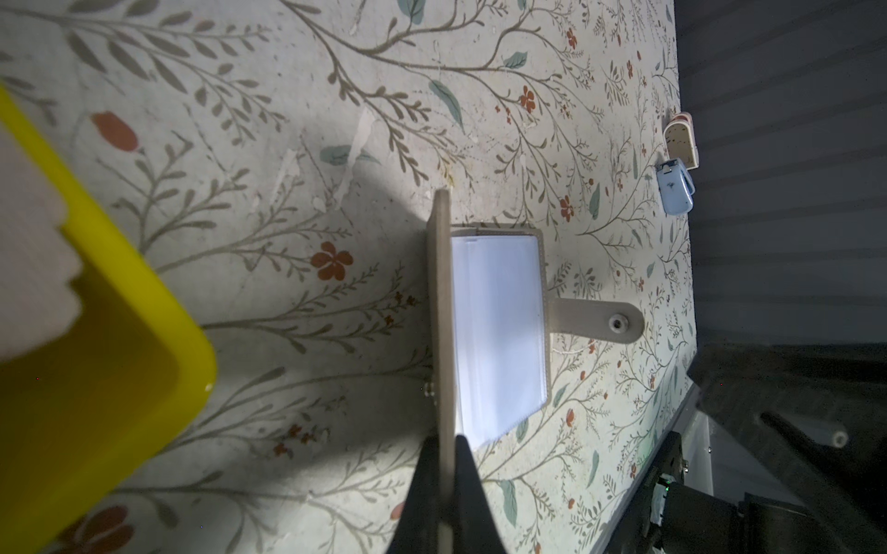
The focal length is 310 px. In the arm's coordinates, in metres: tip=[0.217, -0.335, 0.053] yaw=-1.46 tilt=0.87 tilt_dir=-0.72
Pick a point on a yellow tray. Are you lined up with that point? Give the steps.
Yellow tray: pixel (78, 453)
Where the gripper would land if lowered vertically: (374, 420)
Gap right in the image ~ -0.073 m
Gap up in the image ~ 0.021 m, ignoring height (the point only appears below the landing spot because of the viewpoint)
Image right, in the arm's axes = (cos(yaw), sin(yaw)) = (cos(-1.46), sin(-1.46)) = (0.111, -0.994)
Image up, in the arm's axes = (-sin(yaw), cos(yaw)) = (0.994, 0.111)
Move = gap right * image right + gap up * image up = -0.073 * (0.111, -0.994) + 0.021 * (0.994, 0.111) = (0.013, 0.075) m
Goal = tip + move = (0.217, -0.335) + (0.013, 0.075) = (0.230, -0.260) m
Length of the move = sqrt(0.013**2 + 0.075**2) = 0.076 m
Lined up (within 0.02 m)? 0.076 >= 0.02, so no
